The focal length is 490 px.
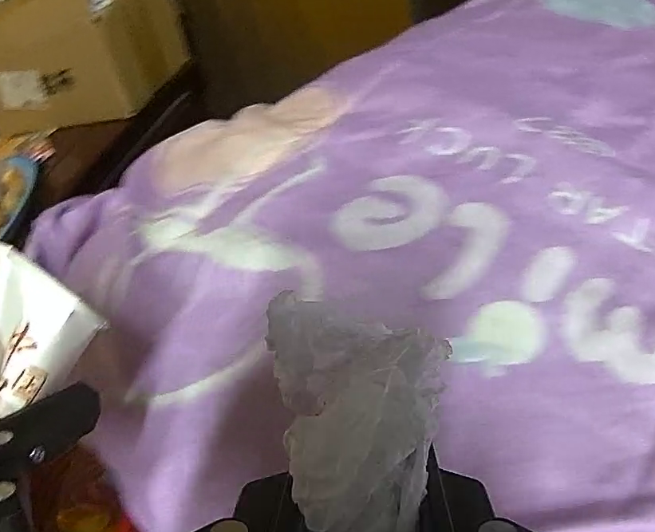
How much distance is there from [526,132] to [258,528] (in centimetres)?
28.6

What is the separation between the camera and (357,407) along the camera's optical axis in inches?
3.55

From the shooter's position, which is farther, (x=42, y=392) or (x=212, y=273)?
(x=212, y=273)

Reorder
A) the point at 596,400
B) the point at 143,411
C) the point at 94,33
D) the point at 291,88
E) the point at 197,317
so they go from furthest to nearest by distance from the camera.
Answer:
the point at 291,88, the point at 94,33, the point at 197,317, the point at 143,411, the point at 596,400

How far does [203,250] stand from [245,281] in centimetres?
3.9

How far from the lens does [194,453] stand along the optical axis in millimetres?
201

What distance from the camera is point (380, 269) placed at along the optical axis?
23.9cm

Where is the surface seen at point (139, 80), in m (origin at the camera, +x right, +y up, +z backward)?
(-0.292, 0.290, -0.684)

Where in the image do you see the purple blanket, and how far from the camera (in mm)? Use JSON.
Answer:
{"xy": [643, 253], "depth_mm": 215}

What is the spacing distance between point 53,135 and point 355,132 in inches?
25.91

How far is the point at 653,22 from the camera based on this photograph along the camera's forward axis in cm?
39.9

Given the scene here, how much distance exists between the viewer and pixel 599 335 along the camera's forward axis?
0.634ft

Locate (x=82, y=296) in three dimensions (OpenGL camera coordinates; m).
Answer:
(-0.158, -0.016, -0.288)

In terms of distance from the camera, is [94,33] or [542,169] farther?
[94,33]

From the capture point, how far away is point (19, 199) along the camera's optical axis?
1.830 ft

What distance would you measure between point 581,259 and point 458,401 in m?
0.099

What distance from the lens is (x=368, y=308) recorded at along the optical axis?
0.226 metres

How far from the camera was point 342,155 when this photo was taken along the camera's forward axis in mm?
307
